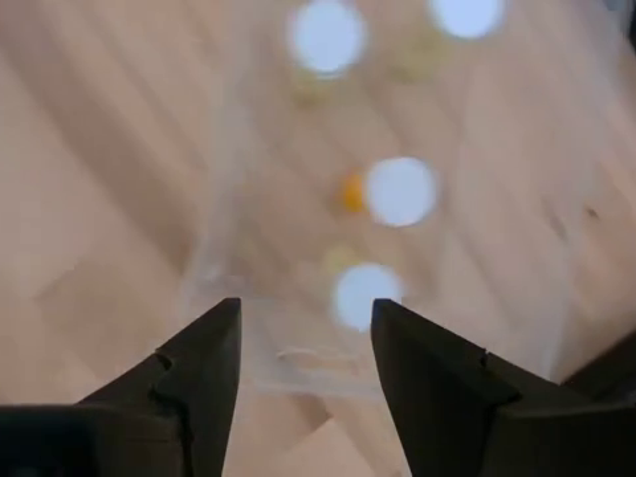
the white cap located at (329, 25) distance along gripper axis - 7.5 centimeters
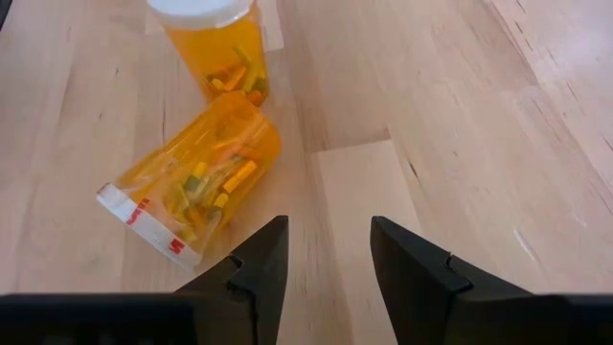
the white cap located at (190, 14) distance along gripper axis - 3.4 centimeters
